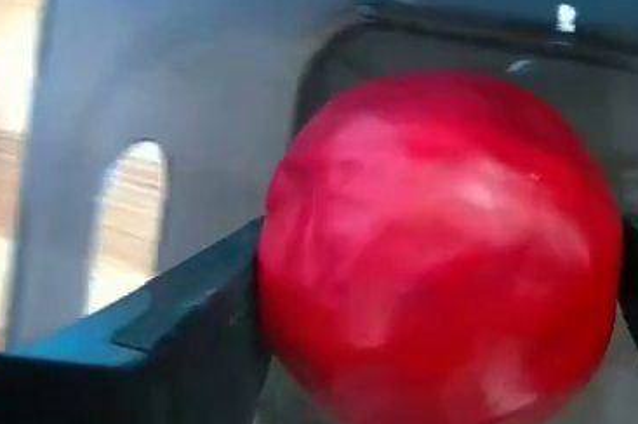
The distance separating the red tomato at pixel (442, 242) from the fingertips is 3.2 cm.
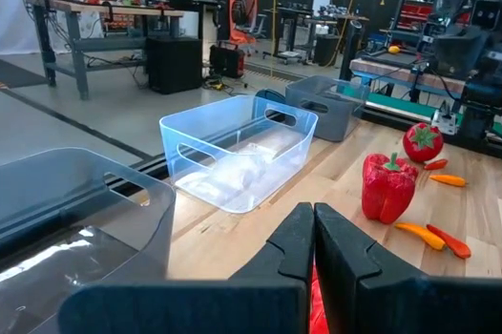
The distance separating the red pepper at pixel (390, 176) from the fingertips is 26.1 cm.
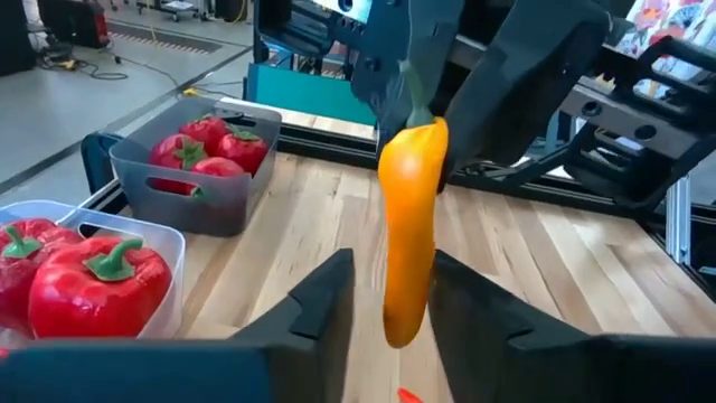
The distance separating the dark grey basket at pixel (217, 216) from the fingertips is 31.7 cm.
